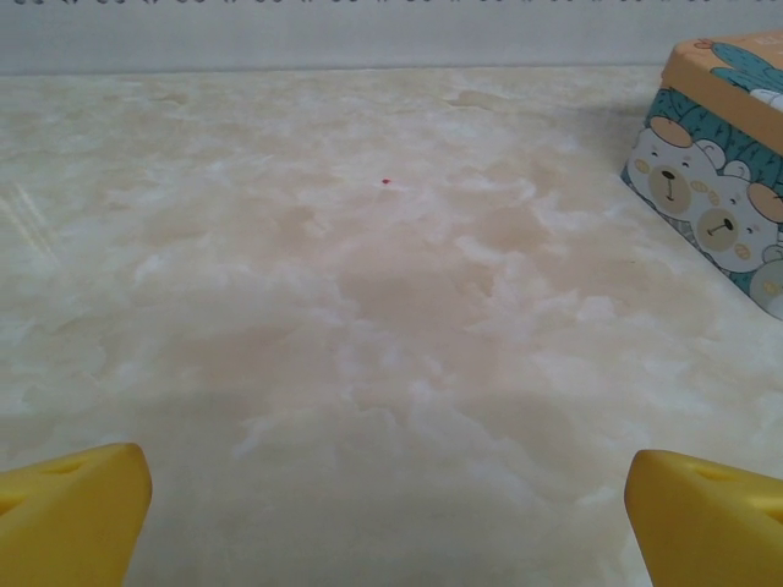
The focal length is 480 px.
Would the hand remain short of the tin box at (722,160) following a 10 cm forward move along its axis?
yes

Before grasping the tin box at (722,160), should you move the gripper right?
yes

